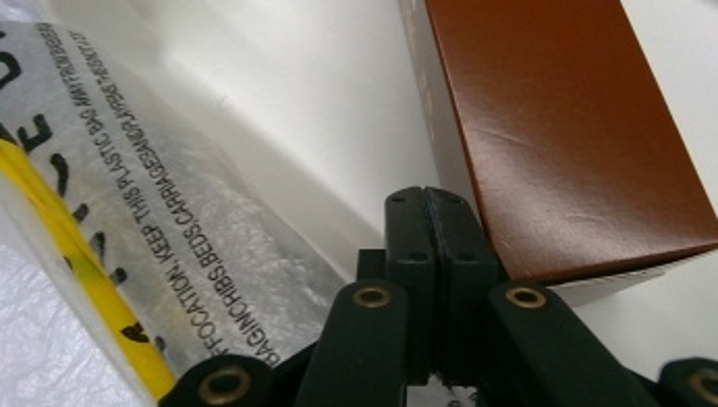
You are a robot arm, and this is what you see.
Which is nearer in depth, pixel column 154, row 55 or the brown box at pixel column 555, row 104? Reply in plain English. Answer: In this photo, of pixel column 154, row 55 and the brown box at pixel column 555, row 104, the one closer to the camera is the brown box at pixel column 555, row 104.
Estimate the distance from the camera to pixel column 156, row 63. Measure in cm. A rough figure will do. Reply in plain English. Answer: Judging by eye, pixel column 156, row 63 is 18 cm from the camera.
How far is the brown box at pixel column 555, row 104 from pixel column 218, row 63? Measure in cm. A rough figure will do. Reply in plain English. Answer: The vector from the brown box at pixel column 555, row 104 to pixel column 218, row 63 has a length of 13 cm.
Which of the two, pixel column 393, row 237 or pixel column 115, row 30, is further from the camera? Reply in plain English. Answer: Of pixel column 393, row 237 and pixel column 115, row 30, the one farther from the camera is pixel column 115, row 30.
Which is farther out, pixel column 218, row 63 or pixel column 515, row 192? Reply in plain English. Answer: Out of pixel column 218, row 63 and pixel column 515, row 192, the one further from the camera is pixel column 218, row 63.
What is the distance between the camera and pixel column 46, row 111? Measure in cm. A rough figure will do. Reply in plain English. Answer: Along the camera's viewing axis, pixel column 46, row 111 is 11 cm out.
